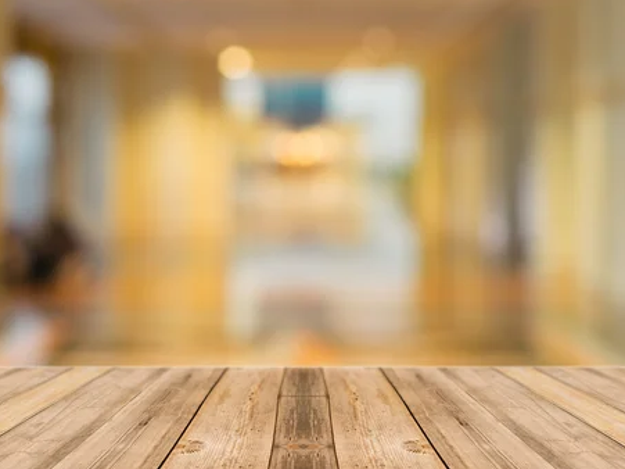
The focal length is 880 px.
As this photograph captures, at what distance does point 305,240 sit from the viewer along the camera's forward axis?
52.5ft

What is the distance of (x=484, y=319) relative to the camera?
22.5 ft

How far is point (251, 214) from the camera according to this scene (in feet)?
78.1

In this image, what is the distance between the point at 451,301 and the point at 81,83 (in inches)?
388

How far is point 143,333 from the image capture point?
6222mm

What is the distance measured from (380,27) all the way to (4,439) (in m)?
12.2

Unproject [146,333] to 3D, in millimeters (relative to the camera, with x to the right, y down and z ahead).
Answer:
(-1179, 702, 6226)

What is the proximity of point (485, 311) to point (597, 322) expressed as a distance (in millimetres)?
926

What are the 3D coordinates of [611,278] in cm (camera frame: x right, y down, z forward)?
(303, 44, 894)

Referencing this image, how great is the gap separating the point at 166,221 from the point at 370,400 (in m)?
14.5

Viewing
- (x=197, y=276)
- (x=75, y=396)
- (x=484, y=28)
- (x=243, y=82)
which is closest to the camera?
(x=75, y=396)

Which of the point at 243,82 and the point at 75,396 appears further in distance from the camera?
the point at 243,82

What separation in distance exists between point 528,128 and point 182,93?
21.3 ft

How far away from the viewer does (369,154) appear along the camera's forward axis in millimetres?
29977

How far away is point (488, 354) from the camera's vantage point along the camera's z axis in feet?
17.9

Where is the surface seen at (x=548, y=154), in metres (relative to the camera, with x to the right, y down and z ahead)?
(3.03, -1.02, 11.37)

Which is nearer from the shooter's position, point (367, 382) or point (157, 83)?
point (367, 382)

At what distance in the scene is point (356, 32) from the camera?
13.5m

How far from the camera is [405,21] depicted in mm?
12533

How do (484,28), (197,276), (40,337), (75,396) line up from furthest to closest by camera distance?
(484,28), (197,276), (40,337), (75,396)

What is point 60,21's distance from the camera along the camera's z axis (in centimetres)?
1290

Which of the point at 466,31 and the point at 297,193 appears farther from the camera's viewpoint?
the point at 297,193

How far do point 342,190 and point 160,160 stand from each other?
14371mm
